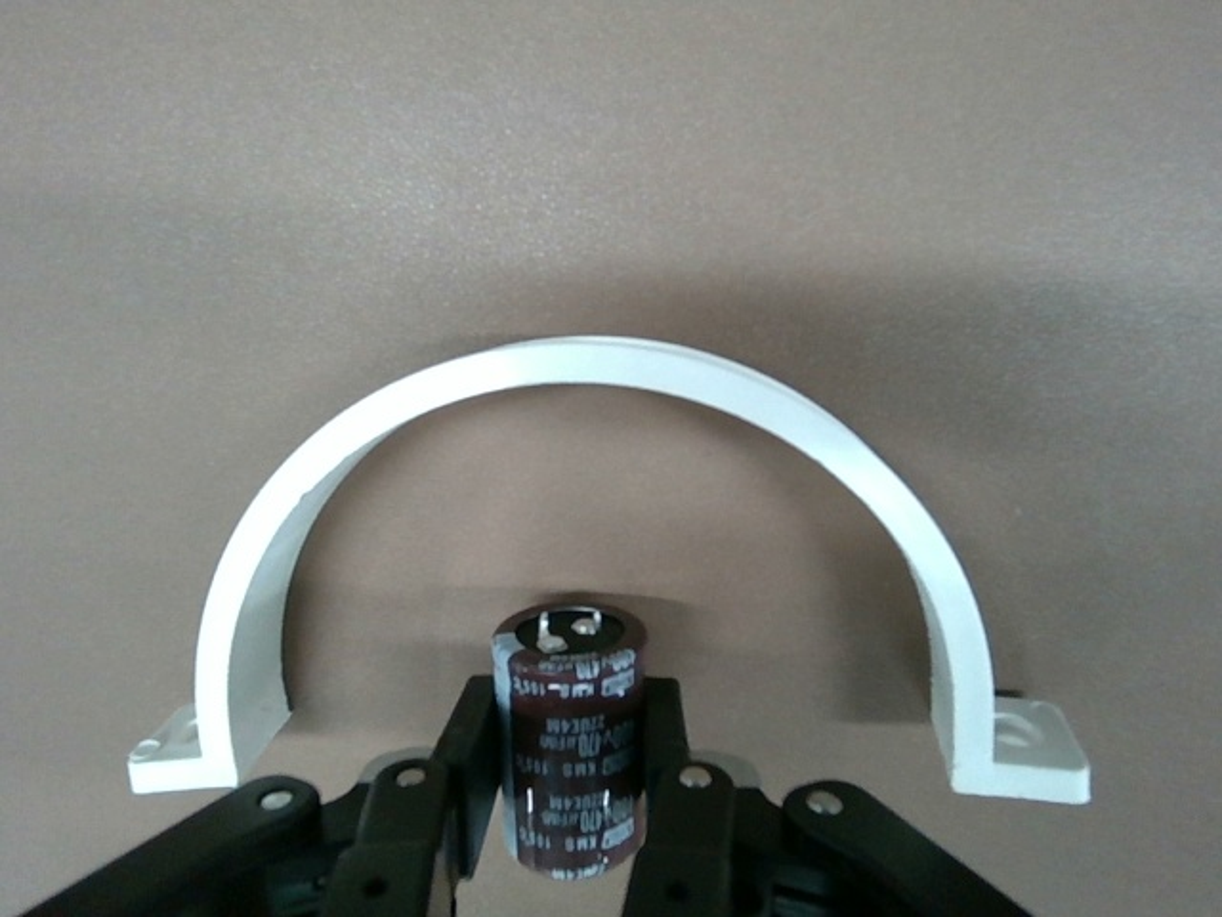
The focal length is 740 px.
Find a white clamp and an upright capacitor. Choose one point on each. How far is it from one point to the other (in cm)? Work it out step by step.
White clamp: pixel (594, 373), depth ≈ 13.3 cm
Upright capacitor: pixel (569, 736), depth ≈ 14.0 cm
Offset in the image plane ≈ 6.8 cm
Depth offset = 14.0 - 13.3 = 0.7 cm
Distance = sqrt(offset in the image plane^2 + depth offset^2) = sqrt(6.8^2 + 0.7^2) = 6.8 cm
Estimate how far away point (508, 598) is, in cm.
16.9
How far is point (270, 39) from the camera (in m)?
0.144
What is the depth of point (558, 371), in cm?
13.4
